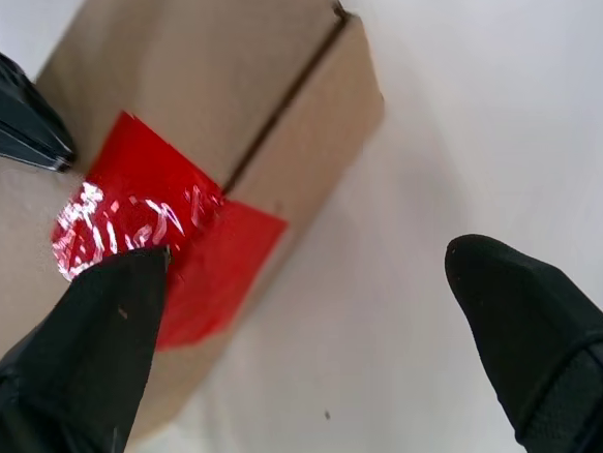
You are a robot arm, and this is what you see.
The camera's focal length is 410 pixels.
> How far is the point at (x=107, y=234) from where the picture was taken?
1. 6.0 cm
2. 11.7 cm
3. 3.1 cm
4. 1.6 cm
2
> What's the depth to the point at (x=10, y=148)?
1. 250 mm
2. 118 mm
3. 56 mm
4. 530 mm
2
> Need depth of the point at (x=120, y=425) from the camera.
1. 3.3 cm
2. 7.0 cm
2
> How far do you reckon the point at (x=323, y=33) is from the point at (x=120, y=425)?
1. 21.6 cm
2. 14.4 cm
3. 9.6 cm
3
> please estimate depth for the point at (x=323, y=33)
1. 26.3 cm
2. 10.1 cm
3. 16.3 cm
2
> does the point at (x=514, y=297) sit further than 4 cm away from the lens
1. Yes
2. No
1
